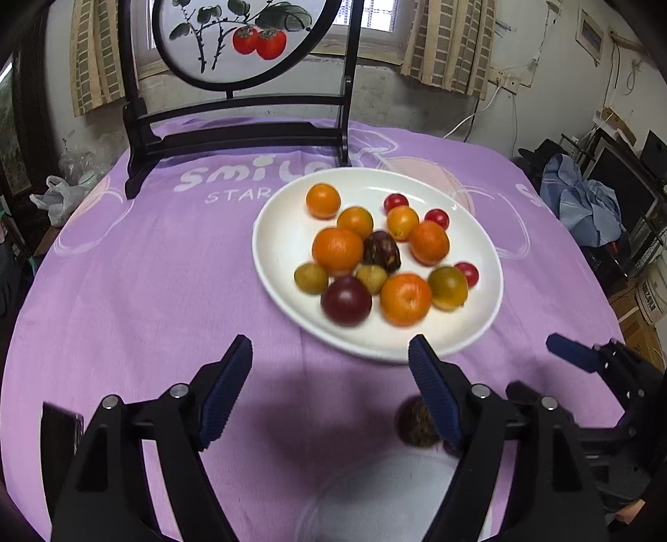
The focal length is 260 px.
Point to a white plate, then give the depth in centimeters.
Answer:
[283, 291], 20.7 centimeters

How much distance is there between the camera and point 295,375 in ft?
0.606

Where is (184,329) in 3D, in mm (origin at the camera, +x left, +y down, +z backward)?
(129, 50, -194)

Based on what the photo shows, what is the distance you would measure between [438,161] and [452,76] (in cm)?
53.0

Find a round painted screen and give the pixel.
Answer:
(245,42)

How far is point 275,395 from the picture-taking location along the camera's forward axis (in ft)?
0.567

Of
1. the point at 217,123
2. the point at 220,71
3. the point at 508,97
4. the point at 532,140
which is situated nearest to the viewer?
the point at 220,71

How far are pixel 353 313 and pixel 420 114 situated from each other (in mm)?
1037

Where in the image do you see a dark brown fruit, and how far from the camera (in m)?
[414, 424], 0.152 m

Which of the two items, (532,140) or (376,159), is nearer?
(376,159)

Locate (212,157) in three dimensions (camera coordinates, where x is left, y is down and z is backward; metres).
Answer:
(0.198, -0.187, -0.366)

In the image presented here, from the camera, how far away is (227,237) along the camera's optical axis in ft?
0.853

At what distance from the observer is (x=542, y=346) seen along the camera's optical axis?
21.1 cm

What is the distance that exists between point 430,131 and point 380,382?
43.31 inches

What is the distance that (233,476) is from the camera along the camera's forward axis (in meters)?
0.129

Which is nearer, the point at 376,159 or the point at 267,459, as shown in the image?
the point at 267,459

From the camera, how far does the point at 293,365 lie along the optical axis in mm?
189

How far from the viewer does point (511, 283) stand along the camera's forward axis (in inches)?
10.31

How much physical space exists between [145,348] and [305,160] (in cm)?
33.1

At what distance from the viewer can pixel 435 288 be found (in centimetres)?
21.4
